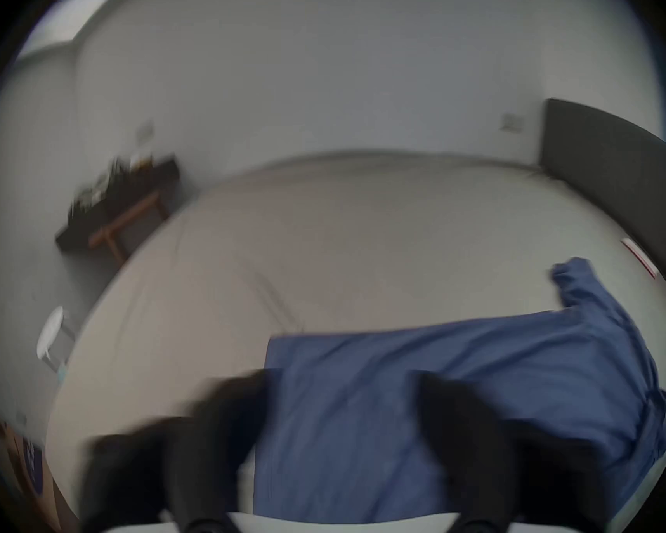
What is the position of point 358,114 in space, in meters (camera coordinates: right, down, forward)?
(0.114, -0.752, 0.921)

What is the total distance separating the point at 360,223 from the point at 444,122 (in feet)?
3.17

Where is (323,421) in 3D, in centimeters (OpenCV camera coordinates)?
(-1.1, 14.9, 17.8)

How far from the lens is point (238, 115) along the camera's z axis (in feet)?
2.96

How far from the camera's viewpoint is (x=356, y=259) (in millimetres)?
364

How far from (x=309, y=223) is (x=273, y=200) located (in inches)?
8.49

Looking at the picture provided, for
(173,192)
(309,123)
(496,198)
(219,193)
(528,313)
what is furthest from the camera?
(173,192)

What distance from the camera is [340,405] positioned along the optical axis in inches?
7.45

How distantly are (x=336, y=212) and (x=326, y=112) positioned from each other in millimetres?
750

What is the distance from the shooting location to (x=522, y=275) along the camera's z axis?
0.932ft

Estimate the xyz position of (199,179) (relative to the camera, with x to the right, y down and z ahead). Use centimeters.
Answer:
(-80.9, -53.1, 111.8)

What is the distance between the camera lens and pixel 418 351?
22.1cm

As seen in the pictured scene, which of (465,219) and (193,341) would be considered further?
(465,219)

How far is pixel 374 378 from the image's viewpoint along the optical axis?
0.21m

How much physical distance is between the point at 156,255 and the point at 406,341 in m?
0.65

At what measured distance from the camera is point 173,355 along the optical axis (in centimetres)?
25.1

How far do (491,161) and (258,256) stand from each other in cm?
118.0

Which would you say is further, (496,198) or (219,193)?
(219,193)

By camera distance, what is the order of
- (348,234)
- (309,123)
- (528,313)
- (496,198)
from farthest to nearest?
(309,123), (496,198), (348,234), (528,313)

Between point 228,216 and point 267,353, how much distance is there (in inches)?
18.96

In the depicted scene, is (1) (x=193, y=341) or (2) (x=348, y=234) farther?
(2) (x=348, y=234)

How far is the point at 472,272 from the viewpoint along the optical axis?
0.31m

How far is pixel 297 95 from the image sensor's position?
0.86 meters
